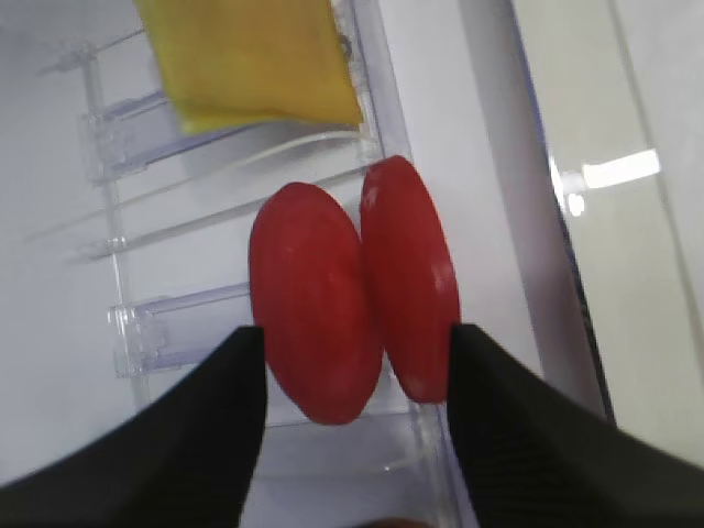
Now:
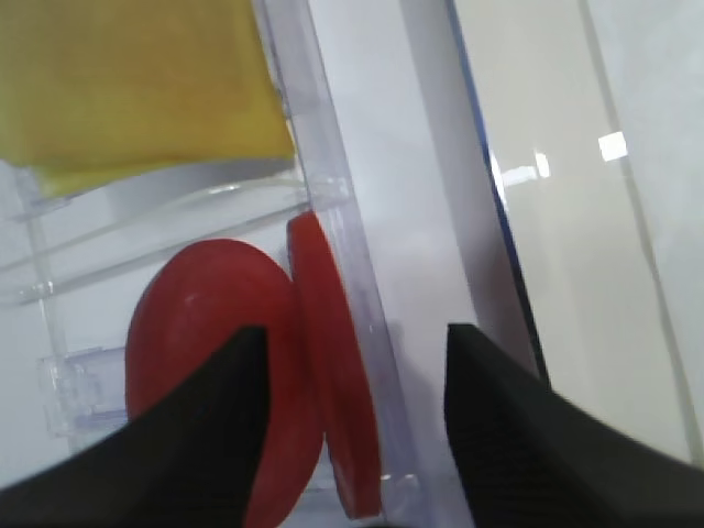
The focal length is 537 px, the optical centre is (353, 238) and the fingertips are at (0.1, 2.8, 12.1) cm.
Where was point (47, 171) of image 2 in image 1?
[186, 109]
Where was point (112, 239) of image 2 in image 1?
[187, 199]
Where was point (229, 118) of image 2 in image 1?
[314, 83]
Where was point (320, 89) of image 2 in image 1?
[386, 69]
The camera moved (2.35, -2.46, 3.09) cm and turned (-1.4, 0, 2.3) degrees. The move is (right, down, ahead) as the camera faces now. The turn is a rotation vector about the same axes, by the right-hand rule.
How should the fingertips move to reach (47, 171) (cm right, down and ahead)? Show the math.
Same point in image 1: (186, 109)
Lens distortion: small
Corrected for the turn = (186, 109) rotated by (1.4, 0, -2.3) degrees = (180, 102)
Disparity in x = 180 − 47 = 133 px
Pixels from centre = 180 − 353 = -173 px
Depth = (focal length × move right − pixels from centre × move ahead) / disparity = (537 × 2.35 − (-173) × 3.09) / 133 = (1261.95 − (-534.57)) / 133 = 1796.52 / 133 = 13.5 cm
Right of the camera = (x − centre x) × depth / focal length = (47 − 353) × 13.5 / 537 = -7.7 cm
Down from the camera = (y − centre y) × depth / focal length = (171 − 238) × 13.5 / 537 = -1.7 cm
From the fingertips = (right, down, depth) − fingertips = (-7.7, -1.7, 13.5) − (0.1, 2.8, 12.1) = (-7.8, -4.5, 1.4) cm
If I closed now, would that point be between the fingertips? no
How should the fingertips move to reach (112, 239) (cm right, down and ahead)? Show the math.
Same point in image 1: (187, 199)
Lens distortion: small
Corrected for the turn = (187, 199) rotated by (1.4, 0, -2.3) degrees = (185, 193)
Disparity in x = 185 − 112 = 73 px
Pixels from centre = 185 − 353 = -168 px
Depth = (focal length × move right − pixels from centre × move ahead) / disparity = (537 × 2.35 − (-168) × 3.09) / 73 = (1261.95 − (-519.12)) / 73 = 1781.07 / 73 = 24.4 cm
Right of the camera ≈ -10.8 cm
Down from the camera ≈ 0.0 cm
From the fingertips = (right, down, depth) − fingertips = (-10.8, 0.0, 24.4) − (0.1, 2.8, 12.1) = (-10.9, -2.8, 12.3) cm
If I closed now, would that point be between the fingertips? no
